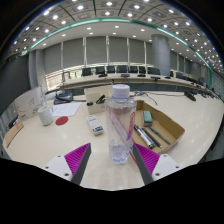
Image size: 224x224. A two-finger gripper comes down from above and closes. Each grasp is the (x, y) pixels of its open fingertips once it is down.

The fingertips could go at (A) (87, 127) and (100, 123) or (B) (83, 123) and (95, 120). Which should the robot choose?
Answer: A

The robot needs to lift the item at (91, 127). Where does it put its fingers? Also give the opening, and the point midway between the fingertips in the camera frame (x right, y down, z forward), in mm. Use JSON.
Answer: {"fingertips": [[87, 127], [100, 123]], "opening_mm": 67, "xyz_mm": [-89, 69, 420]}

